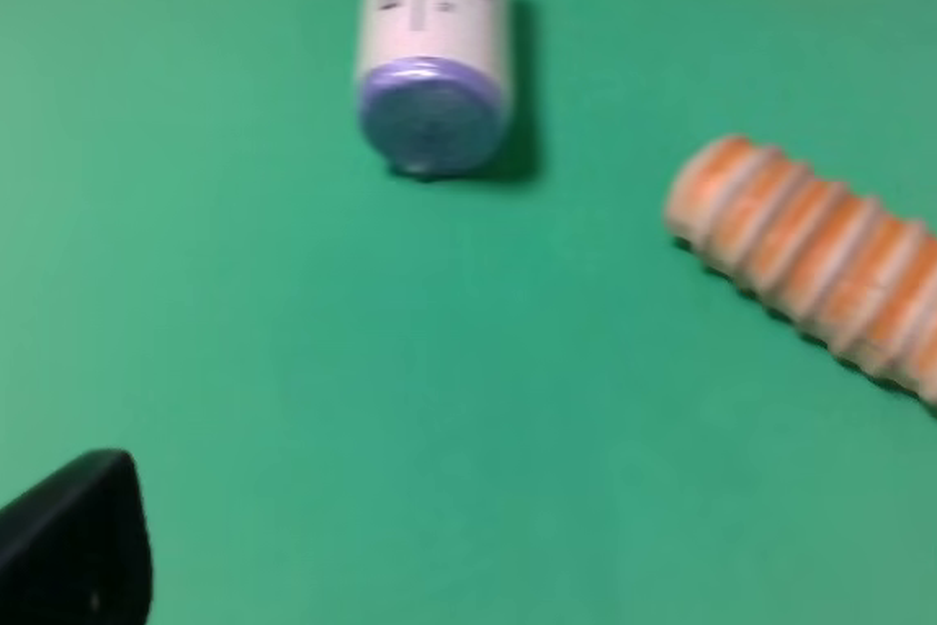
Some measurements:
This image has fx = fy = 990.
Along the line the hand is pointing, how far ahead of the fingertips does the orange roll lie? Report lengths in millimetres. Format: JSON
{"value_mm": 231}
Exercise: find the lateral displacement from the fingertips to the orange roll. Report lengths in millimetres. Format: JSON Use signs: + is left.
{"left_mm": -140}
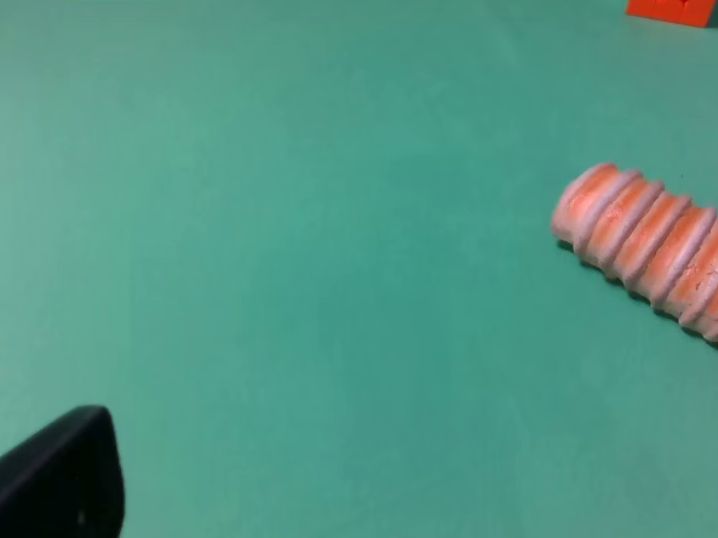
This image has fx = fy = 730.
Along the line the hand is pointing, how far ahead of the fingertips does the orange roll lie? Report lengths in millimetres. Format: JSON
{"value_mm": 233}
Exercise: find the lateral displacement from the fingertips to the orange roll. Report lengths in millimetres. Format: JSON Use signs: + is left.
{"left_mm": -151}
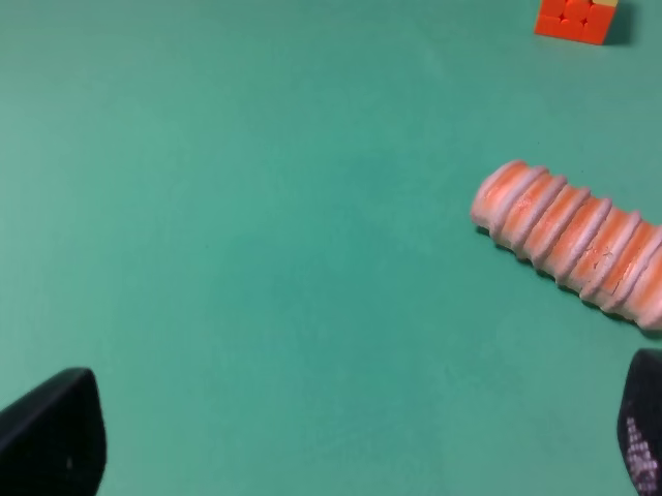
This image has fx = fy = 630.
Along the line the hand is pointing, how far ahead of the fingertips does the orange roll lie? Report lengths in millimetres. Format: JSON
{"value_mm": 233}
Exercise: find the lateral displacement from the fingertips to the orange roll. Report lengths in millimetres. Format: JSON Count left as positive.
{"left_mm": -151}
